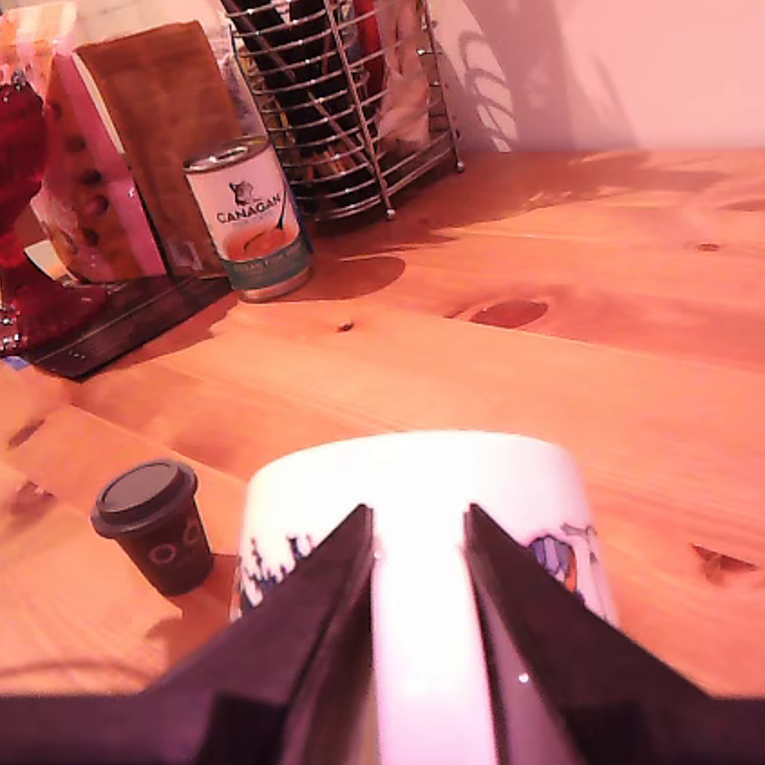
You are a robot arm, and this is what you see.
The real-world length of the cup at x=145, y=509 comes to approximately 4.6 cm.
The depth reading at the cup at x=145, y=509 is 27.3 cm.
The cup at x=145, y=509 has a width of 3.0 cm.
